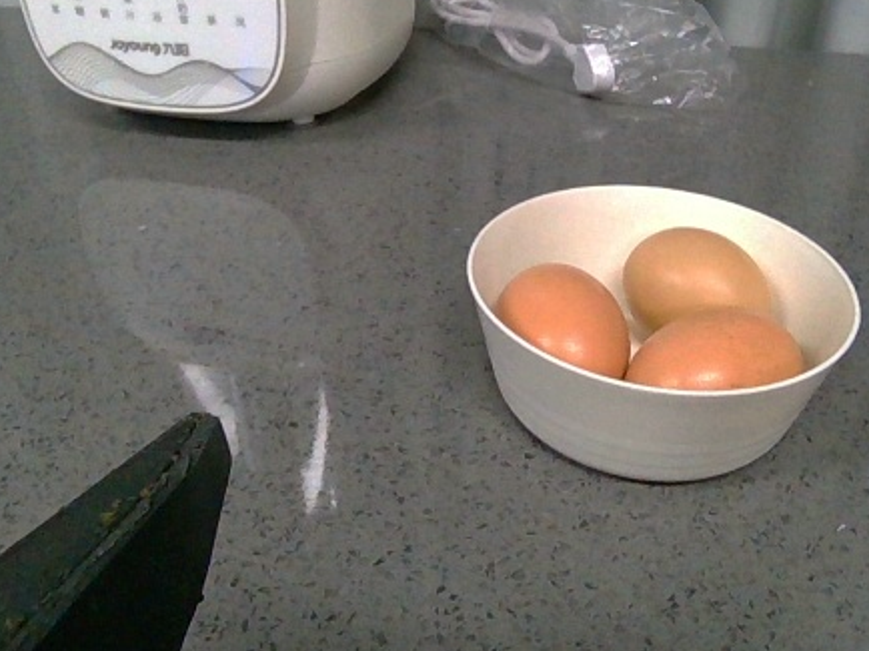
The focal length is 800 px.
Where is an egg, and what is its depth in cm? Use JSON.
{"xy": [553, 305], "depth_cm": 24.3}
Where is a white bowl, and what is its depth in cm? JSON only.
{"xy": [623, 429], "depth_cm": 21.5}
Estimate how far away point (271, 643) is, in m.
0.190
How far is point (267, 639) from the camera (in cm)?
19.1
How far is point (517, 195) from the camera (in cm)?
40.2
